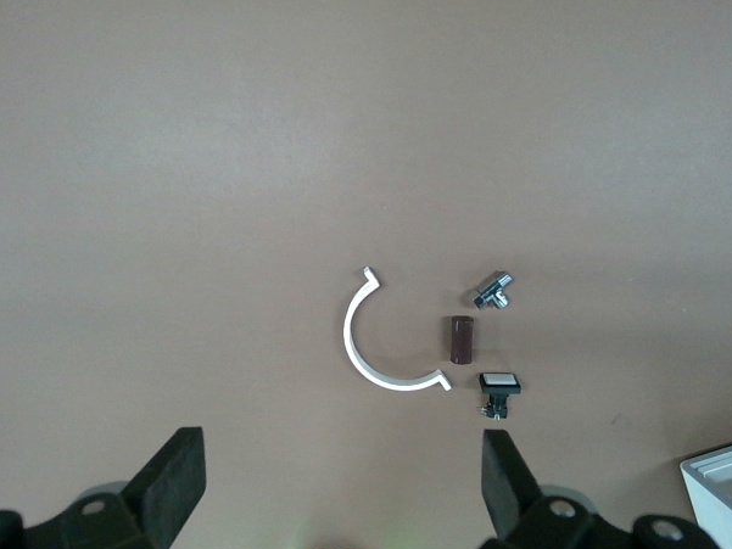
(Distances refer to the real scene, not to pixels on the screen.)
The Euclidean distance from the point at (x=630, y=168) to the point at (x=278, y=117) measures 45.9 centimetres.
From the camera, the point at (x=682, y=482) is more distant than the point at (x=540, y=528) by 56.7 centimetres.
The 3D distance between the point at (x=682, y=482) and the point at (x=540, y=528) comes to 74.7 centimetres.
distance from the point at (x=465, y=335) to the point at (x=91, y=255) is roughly 52.6 centimetres
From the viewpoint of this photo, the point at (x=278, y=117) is 61.4 centimetres away.
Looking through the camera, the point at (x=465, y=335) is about 62.2 centimetres away.
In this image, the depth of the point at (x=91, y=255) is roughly 65.8 centimetres.
